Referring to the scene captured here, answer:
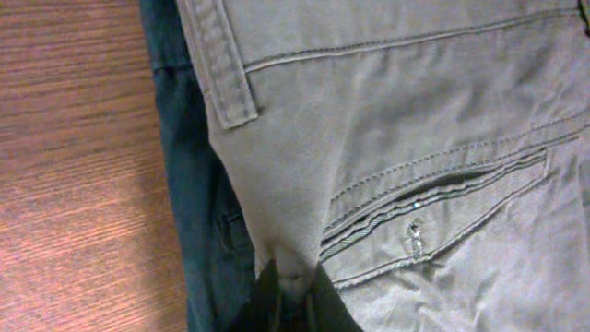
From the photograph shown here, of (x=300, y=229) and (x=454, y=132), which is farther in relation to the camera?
(x=454, y=132)

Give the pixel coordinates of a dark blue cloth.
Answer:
[198, 231]

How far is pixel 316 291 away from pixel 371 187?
4.6cm

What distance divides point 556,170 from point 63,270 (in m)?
0.233

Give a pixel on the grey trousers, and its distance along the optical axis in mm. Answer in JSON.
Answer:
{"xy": [387, 111], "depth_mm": 107}

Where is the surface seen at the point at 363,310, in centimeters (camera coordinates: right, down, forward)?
(2.6, 5.4, 11.0)

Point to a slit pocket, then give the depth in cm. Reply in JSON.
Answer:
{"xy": [442, 212], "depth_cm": 11.9}

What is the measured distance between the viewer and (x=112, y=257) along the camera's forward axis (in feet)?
0.428

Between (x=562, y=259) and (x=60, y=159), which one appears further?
(x=562, y=259)

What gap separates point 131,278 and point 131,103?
7.8cm

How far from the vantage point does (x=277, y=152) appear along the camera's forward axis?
85mm

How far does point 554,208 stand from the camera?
0.149 m

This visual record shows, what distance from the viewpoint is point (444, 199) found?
0.393ft

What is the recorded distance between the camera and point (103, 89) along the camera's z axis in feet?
0.412

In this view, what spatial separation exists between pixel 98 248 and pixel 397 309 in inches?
5.01

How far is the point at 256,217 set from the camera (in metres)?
0.084

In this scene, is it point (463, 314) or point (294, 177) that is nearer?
point (294, 177)

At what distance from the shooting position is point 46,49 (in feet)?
0.387

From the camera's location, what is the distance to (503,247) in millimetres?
138

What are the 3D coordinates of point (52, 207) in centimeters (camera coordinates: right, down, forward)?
(-9.9, 1.8, 12.2)
